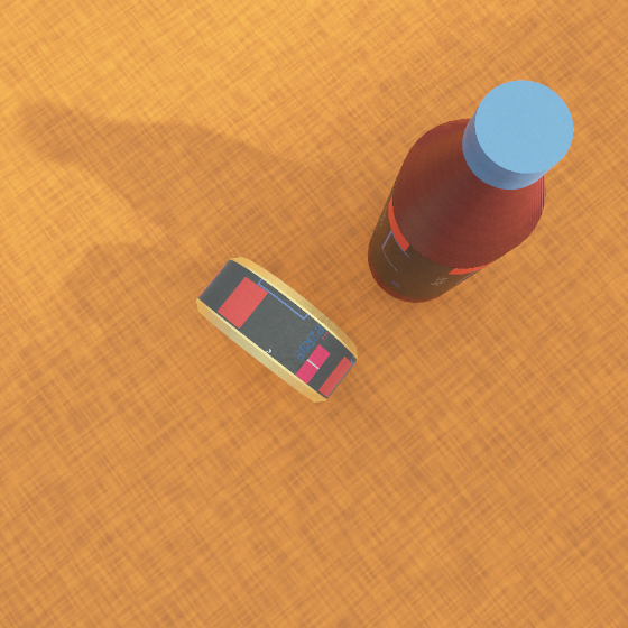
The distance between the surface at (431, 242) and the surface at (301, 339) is 7 centimetres.
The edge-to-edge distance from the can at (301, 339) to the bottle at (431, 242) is 4 centimetres.
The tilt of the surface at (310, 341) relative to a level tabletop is 27 deg.
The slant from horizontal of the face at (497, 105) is 0 deg.
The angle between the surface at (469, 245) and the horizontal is 63 deg.
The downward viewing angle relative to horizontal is 83 deg.
